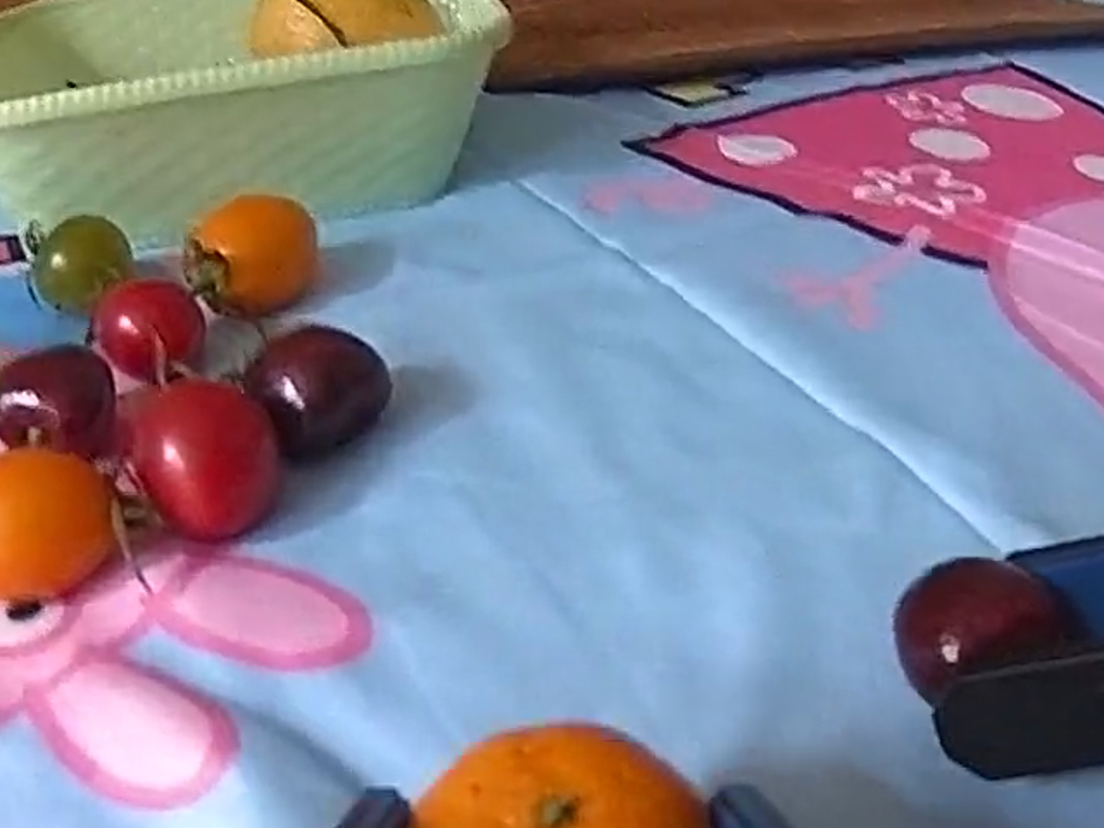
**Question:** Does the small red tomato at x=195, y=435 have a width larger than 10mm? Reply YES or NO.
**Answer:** YES

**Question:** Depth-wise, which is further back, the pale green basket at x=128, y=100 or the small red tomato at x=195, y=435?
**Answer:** the pale green basket

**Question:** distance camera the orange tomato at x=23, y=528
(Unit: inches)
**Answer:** about 8.5in

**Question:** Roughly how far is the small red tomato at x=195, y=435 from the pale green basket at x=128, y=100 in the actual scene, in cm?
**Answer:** about 13.2cm

